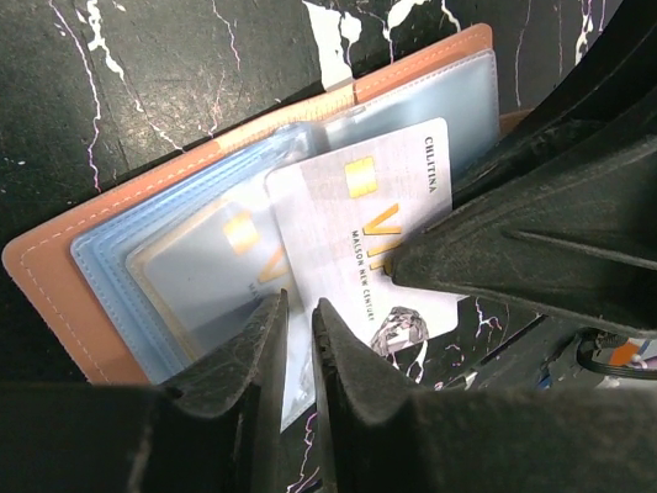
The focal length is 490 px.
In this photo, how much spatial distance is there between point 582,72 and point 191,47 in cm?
11.5

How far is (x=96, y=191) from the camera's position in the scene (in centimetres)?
11.4

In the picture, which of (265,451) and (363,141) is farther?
(363,141)

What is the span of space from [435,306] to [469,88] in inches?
2.94

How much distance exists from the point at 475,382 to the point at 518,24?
19.1 cm

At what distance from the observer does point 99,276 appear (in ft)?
0.377

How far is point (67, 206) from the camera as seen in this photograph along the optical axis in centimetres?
11.1

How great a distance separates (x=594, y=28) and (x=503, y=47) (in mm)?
63

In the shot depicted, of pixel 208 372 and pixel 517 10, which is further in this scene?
pixel 517 10

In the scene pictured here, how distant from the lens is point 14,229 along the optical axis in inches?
4.19

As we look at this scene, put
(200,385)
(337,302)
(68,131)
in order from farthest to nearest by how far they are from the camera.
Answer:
(337,302)
(68,131)
(200,385)

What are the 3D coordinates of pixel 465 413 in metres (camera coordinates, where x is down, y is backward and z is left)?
(0.012, -0.034, -0.009)

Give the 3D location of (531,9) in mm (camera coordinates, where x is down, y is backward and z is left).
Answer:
(-89, -184, -76)

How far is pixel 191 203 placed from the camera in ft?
0.403

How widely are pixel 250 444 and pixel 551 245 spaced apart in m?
0.108

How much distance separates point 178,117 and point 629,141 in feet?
0.369

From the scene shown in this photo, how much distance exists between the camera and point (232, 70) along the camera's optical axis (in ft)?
0.405

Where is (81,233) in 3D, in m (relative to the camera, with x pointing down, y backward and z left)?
(-0.003, -0.112, 0.059)

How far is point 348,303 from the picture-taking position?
162mm

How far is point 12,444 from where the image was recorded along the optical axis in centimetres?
3.1

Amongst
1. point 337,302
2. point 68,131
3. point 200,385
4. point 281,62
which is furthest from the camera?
point 337,302

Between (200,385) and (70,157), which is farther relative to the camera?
(70,157)

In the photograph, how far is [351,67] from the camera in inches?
5.73
